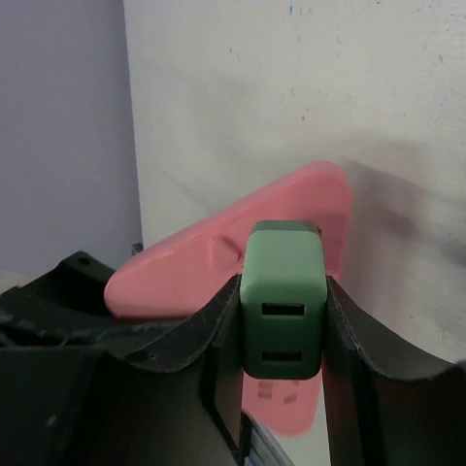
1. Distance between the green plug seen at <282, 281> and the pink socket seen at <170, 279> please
about 9.0 cm
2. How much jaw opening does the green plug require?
about 2.5 cm
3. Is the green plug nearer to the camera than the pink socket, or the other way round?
the green plug
